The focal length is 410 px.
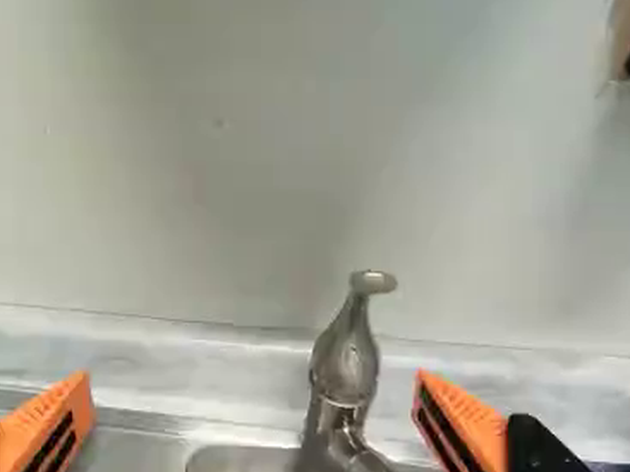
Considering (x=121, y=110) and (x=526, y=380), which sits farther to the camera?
(x=526, y=380)

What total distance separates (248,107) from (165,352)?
9.87 inches

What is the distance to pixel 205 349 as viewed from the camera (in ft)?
1.277

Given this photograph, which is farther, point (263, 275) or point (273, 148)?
point (263, 275)

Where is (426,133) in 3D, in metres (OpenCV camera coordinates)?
(0.073, -0.067, 0.302)

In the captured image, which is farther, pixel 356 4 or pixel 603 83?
pixel 603 83

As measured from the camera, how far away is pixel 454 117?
297 mm

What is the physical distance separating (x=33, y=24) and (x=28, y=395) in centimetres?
35.1

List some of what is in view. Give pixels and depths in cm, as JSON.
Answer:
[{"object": "faucet", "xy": [342, 376], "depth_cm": 26.6}]

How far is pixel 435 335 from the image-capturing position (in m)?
0.408

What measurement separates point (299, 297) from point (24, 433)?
278 mm

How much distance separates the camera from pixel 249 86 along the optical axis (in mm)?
283

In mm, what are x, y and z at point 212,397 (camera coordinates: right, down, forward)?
(-111, 176, 418)

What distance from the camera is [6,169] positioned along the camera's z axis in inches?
12.16

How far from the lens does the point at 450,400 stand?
0.505ft

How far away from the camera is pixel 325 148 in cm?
30.6

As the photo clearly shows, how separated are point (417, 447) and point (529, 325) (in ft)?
0.519

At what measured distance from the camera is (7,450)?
0.107 meters
